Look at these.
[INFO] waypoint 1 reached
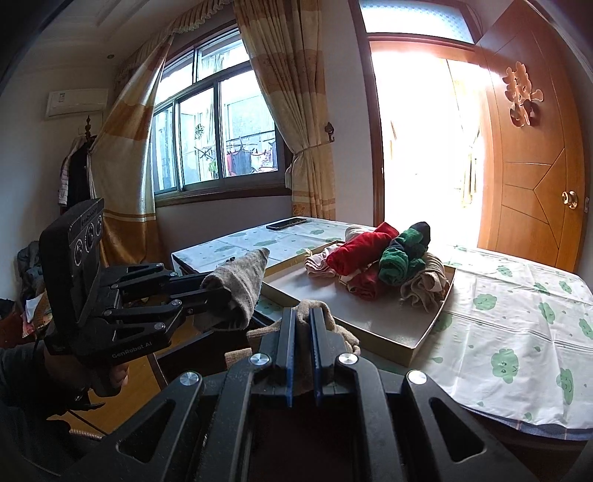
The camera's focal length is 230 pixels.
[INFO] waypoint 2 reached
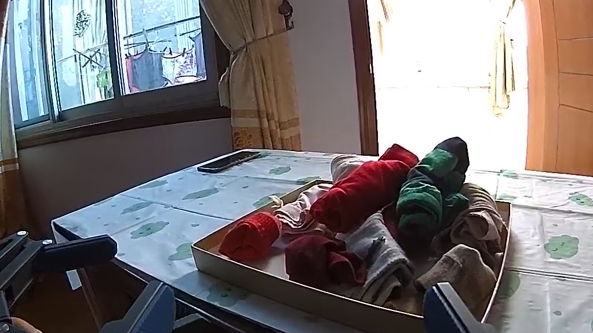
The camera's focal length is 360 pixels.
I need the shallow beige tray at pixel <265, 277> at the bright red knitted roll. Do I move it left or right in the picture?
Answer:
right
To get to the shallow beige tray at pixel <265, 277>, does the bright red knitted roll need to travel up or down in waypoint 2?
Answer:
down
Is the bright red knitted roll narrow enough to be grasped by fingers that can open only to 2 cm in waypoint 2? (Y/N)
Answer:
N
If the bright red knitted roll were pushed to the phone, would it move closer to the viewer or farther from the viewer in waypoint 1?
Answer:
farther
